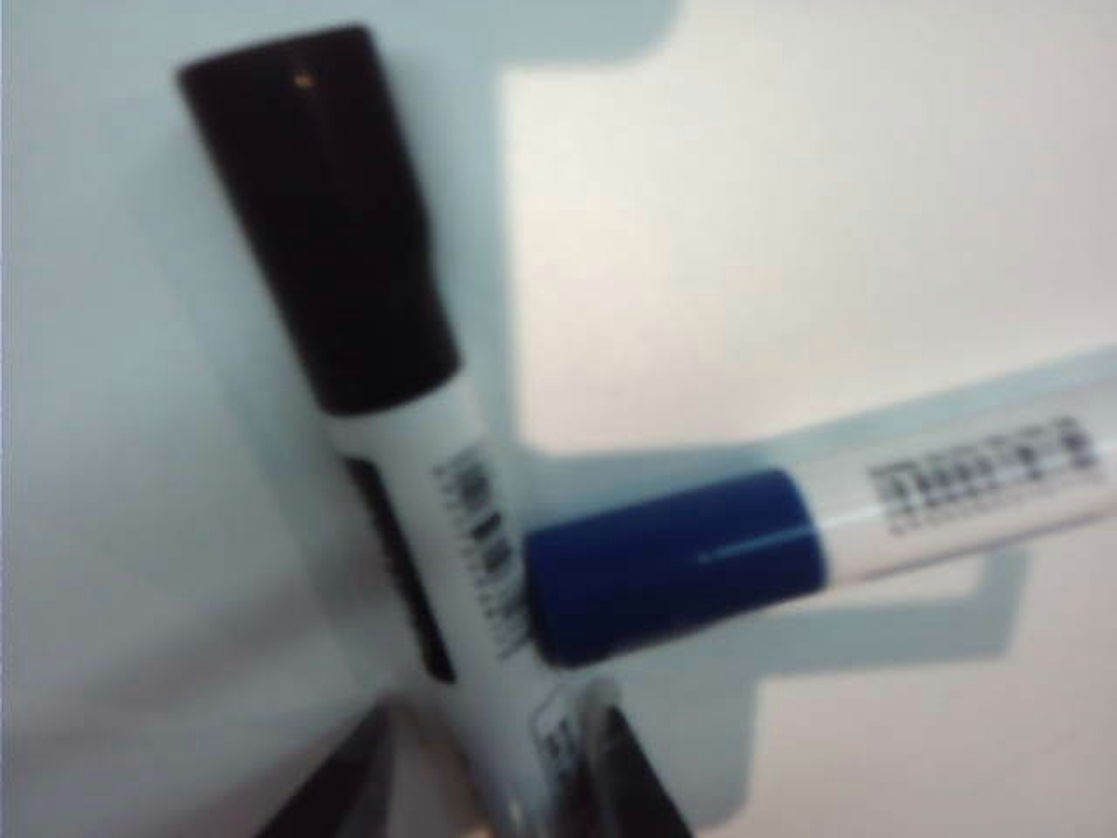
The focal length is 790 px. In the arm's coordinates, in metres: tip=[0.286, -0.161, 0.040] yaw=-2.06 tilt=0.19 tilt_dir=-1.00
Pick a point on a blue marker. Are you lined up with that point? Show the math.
Blue marker: at (637, 575)
Where the gripper would land: (495, 738)
Gap right in the picture ≈ 0.015 m
Gap up in the picture ≈ 0.024 m
Picture right, in the arm's axes = (cos(yaw), sin(yaw)) = (cos(-2.06), sin(-2.06)) = (-0.470, -0.883)
Picture up, in the arm's axes = (-sin(yaw), cos(yaw)) = (0.883, -0.470)
Move = gap right × picture right + gap up × picture up = 0.015 × (-0.470, -0.883) + 0.024 × (0.883, -0.470) = (0.014, -0.025) m
Goal = tip + move = (0.286, -0.161) + (0.014, -0.025) = (0.300, -0.186) m
Length of the move = √(0.014² + (-0.025)²) = 0.029 m
Lined up (within 0.02 m)? 0.029 ≥ 0.02, so no
